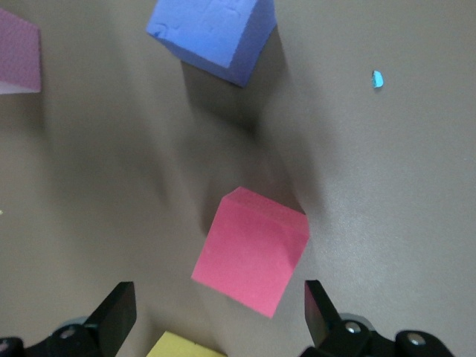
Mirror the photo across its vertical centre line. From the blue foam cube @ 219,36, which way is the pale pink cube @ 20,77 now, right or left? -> right
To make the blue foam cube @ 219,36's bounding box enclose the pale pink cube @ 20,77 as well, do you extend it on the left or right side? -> left
